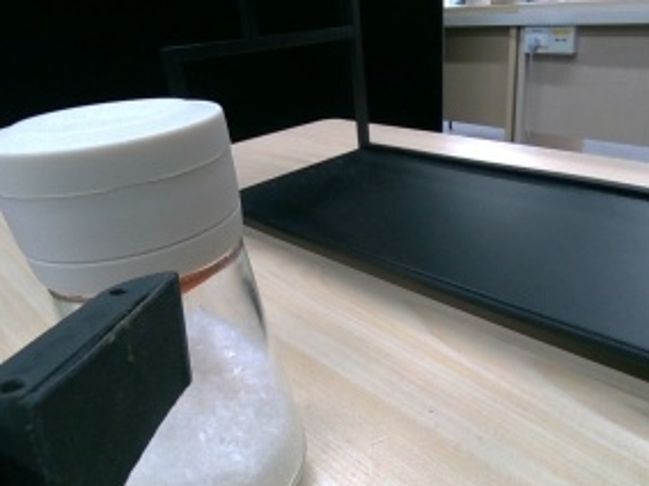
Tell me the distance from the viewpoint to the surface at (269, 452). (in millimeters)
About 150 millimeters from the camera.
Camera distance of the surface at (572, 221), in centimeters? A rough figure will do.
It's roughly 32 centimeters from the lens.
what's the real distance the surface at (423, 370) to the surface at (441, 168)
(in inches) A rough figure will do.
11 inches or so.
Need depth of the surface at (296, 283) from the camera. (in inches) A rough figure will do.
Roughly 11 inches.
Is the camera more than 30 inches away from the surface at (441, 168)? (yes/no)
no
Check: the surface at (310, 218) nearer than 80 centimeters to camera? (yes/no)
yes
